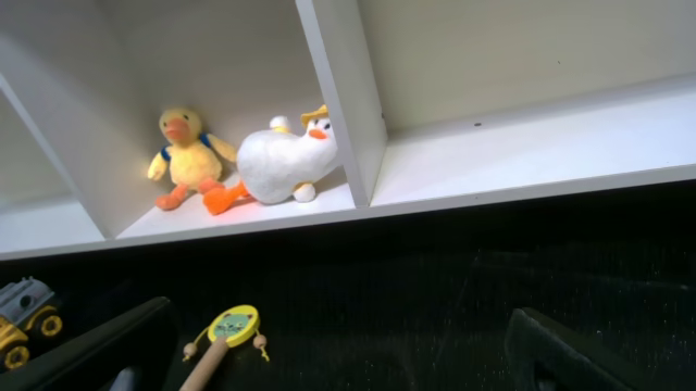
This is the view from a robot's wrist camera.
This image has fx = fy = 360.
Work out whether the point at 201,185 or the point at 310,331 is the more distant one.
The point at 201,185
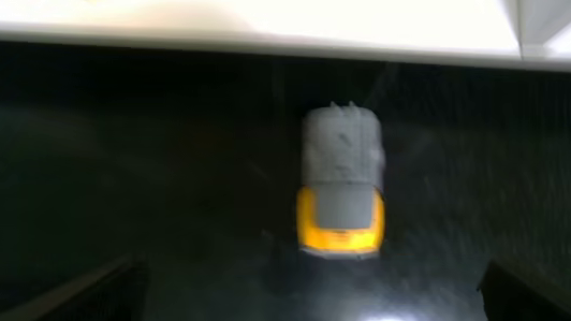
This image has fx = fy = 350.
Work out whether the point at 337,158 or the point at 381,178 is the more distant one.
The point at 381,178
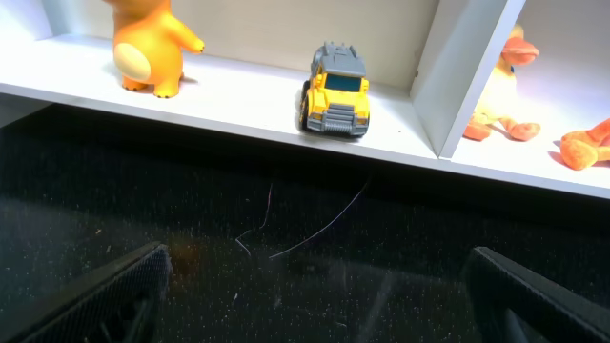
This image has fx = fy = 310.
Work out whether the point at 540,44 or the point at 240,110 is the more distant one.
The point at 540,44
